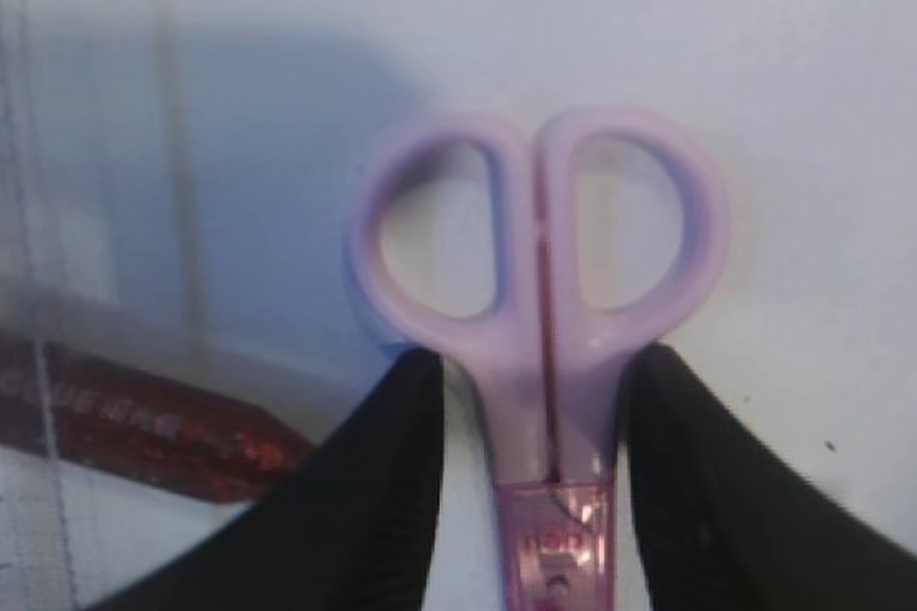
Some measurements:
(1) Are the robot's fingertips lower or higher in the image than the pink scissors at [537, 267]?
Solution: Lower
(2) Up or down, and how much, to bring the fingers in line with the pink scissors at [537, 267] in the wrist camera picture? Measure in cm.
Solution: Up 2.4cm
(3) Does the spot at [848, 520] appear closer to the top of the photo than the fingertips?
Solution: No
